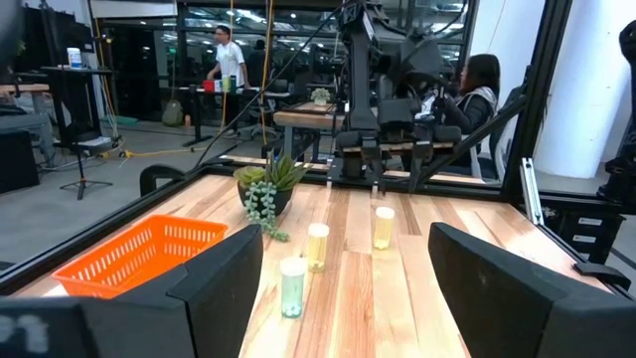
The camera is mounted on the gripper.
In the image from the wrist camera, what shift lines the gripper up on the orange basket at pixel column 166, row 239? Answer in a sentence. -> You point straight at the orange basket at pixel column 166, row 239 after moving 0.22 m left and 0.16 m down.
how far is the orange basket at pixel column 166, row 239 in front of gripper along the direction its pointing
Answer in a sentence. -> Along the gripper's pointing direction, the orange basket at pixel column 166, row 239 lies ahead of the fingertips by 0.28 m.
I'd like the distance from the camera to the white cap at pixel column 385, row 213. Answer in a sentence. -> The distance between the lens and the white cap at pixel column 385, row 213 is 0.52 m.
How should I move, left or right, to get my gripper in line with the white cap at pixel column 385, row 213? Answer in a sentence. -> With respect to the fingers, the white cap at pixel column 385, row 213 is located on the right.
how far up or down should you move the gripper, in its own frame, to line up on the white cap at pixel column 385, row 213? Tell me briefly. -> You'd move 0.17 m down.
